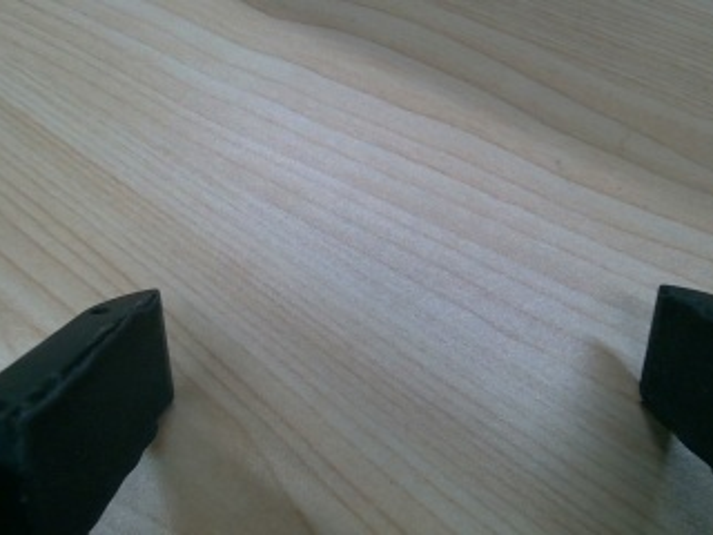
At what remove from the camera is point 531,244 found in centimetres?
11.0

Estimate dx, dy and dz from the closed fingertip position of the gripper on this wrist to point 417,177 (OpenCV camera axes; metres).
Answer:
(0.005, -0.029, 0.007)

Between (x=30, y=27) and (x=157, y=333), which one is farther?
(x=30, y=27)

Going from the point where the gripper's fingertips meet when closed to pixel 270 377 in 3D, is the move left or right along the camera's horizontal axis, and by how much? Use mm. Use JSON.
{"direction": "left", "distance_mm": 27}

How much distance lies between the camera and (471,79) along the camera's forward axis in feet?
0.442

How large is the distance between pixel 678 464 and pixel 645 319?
29 millimetres

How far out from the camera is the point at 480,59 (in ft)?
0.454

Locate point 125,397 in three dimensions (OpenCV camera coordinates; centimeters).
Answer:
(-3.3, 1.9, 6.9)

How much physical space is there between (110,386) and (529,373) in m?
0.075

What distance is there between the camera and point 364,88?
5.25 inches

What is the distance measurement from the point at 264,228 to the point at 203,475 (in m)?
0.054

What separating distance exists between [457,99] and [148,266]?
0.295 feet

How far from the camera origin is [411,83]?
5.27 inches

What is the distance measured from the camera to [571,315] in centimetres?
10.2

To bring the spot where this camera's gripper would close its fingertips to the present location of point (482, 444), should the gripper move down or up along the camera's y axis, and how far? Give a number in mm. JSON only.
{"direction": "down", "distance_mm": 27}

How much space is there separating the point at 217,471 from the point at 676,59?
0.160 m

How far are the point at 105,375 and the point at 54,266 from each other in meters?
0.058

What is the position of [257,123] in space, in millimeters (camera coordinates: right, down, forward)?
(-26, -38, 128)

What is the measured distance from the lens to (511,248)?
0.360ft

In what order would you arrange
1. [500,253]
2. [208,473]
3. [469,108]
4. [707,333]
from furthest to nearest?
[469,108] > [500,253] > [208,473] > [707,333]

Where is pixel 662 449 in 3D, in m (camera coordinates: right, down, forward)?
(0.058, 0.034, 0.090)

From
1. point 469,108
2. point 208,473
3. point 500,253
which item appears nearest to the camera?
point 208,473

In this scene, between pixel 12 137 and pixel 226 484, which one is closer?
pixel 226 484

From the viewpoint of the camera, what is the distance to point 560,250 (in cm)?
10.9

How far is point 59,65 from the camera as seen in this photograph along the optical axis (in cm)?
13.8

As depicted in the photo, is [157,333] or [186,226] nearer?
[157,333]

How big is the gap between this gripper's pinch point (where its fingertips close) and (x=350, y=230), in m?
0.019
